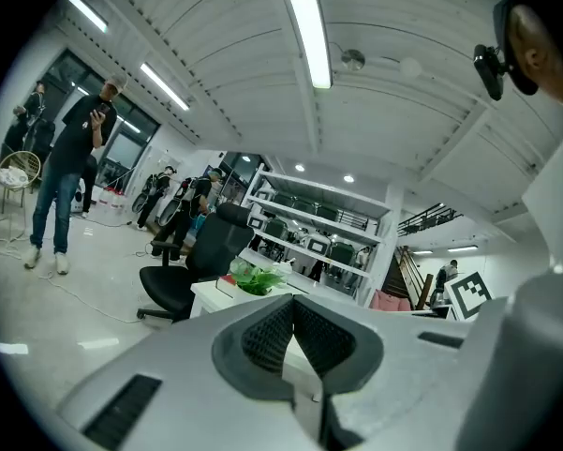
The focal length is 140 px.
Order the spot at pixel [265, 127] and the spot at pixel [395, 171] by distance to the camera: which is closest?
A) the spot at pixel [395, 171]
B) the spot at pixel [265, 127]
A
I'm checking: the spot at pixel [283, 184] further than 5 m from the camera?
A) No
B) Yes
A
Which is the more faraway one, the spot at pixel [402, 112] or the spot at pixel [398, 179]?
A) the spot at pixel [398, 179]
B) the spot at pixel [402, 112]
A
